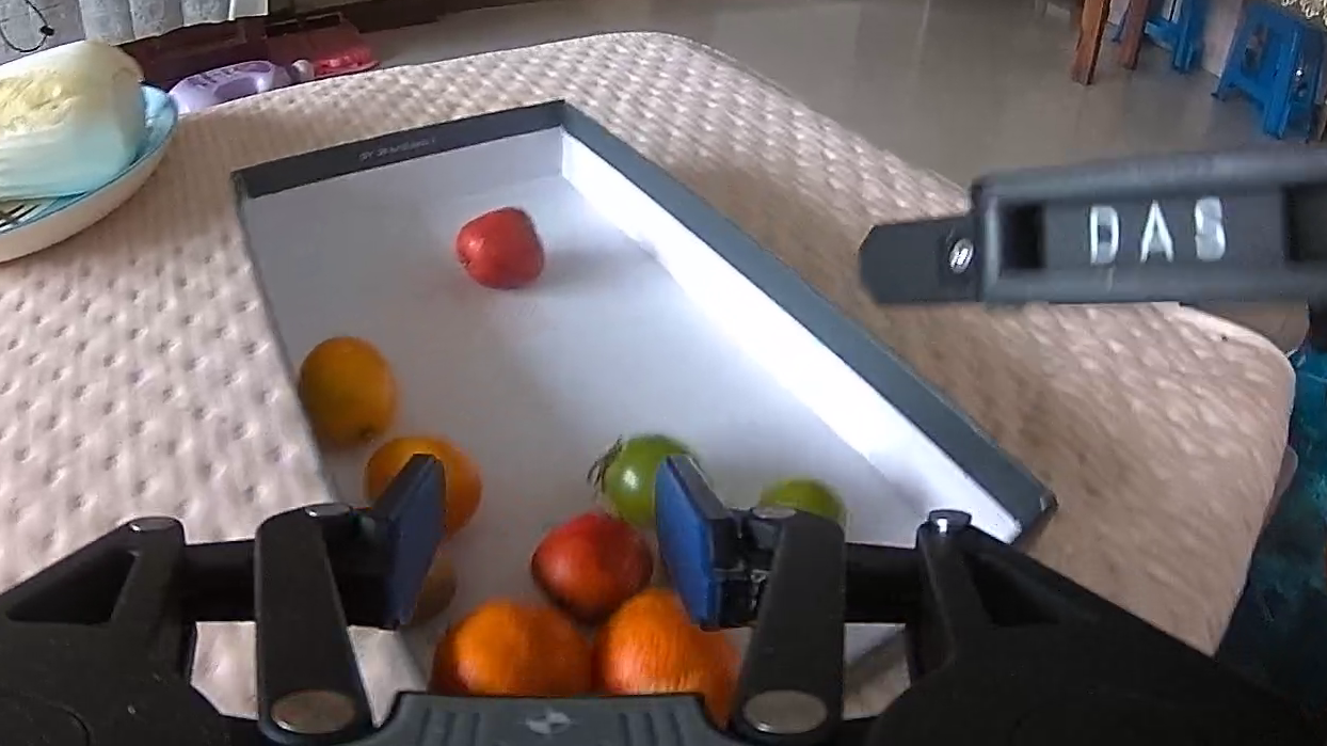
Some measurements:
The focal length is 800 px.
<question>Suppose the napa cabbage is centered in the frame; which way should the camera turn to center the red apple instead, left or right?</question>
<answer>Right</answer>
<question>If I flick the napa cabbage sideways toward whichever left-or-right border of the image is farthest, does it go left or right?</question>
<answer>Right</answer>
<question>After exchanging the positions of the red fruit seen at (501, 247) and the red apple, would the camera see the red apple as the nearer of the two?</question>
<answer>No</answer>
